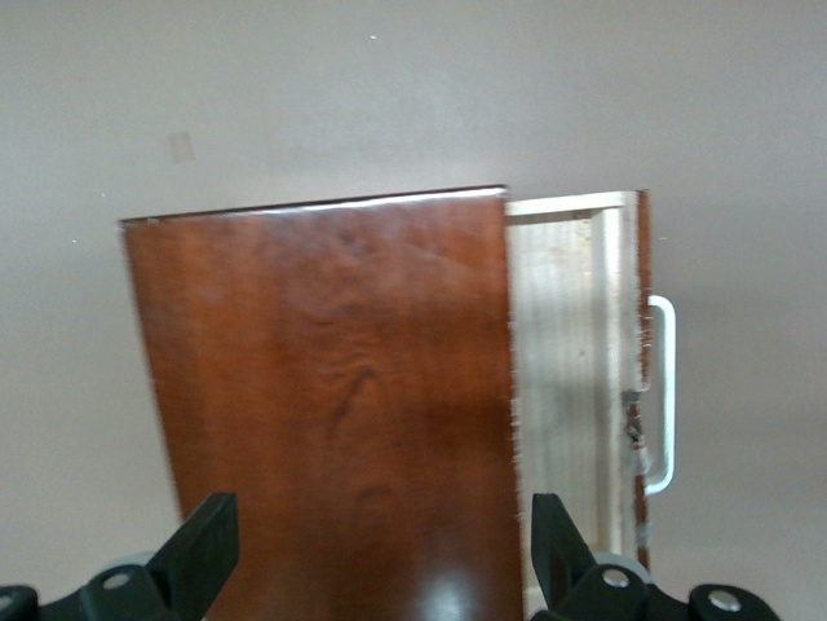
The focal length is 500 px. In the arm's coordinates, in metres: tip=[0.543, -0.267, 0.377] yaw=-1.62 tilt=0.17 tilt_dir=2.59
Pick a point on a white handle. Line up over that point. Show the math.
White handle: pixel (655, 485)
Where the gripper would land: (423, 346)
Gap right in the image ≈ 0.187 m
Gap up in the image ≈ -0.140 m
Image right, in the arm's axes = (cos(yaw), sin(yaw)) = (cos(-1.62), sin(-1.62)) = (-0.049, -0.999)
Image up, in the arm's axes = (-sin(yaw), cos(yaw)) = (0.999, -0.049)
Move = gap right · image right + gap up · image up = 0.187 · (-0.049, -0.999) + (-0.140) · (0.999, -0.049) = (-0.149, -0.180) m
Target = tip + move = (0.543, -0.267) + (-0.149, -0.180) = (0.394, -0.447) m
Distance to move = √((-0.149)² + (-0.180)²) = 0.234 m
Lined up before the move (within 0.02 m)? 0.234 ≥ 0.02, so no
